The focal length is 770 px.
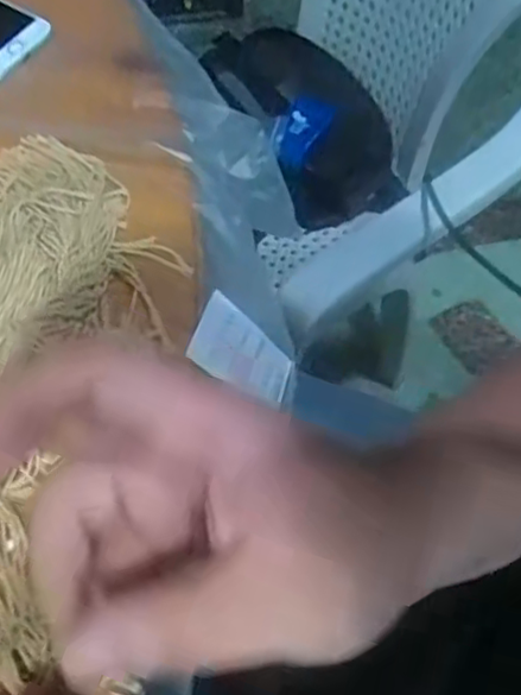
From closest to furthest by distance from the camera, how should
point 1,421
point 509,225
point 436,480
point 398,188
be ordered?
point 1,421
point 436,480
point 398,188
point 509,225

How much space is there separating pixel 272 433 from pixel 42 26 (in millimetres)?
399

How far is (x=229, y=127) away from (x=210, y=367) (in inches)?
6.55

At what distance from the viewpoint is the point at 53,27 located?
52.3 centimetres

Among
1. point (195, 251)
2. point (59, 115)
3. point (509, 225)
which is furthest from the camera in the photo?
point (509, 225)

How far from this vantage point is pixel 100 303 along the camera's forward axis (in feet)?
1.35

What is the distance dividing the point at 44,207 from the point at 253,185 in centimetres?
15.8

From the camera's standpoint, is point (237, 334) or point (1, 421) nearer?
point (1, 421)

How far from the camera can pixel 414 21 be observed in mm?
821

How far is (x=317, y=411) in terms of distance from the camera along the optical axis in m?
0.66

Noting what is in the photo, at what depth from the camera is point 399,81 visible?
2.830 ft

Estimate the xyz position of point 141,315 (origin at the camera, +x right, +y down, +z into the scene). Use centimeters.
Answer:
(-6.5, -1.7, 41.5)

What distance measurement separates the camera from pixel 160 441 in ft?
0.73

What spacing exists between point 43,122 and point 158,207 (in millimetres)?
97

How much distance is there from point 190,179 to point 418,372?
852mm

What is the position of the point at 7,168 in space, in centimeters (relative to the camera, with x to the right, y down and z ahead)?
(-15.4, -10.9, 45.9)

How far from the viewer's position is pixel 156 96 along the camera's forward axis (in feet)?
1.63

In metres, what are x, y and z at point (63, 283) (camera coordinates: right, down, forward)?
(-0.104, -0.034, 0.400)

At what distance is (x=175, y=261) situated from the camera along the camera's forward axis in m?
0.43

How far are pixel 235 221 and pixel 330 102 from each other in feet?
1.69

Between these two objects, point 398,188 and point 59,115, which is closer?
point 59,115

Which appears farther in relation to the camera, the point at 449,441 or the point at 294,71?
the point at 294,71

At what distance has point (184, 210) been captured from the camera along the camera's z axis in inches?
17.75
